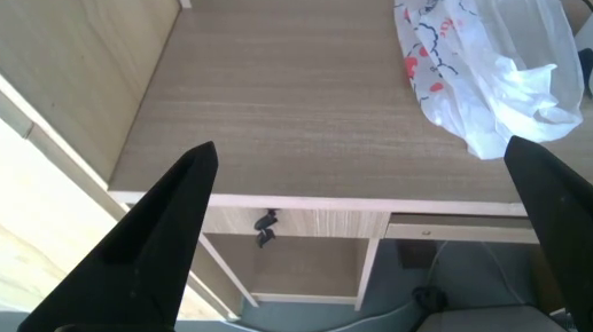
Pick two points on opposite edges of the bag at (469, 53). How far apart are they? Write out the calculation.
True size ≈ 21.7 cm
Edge pixels: (406, 70), (569, 27)
Size in pixels = sqrt((569 - 406)^2 + (70 - 27)^2) = 169 px
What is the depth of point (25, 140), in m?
0.30
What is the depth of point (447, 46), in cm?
40.4
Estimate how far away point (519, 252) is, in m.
1.08
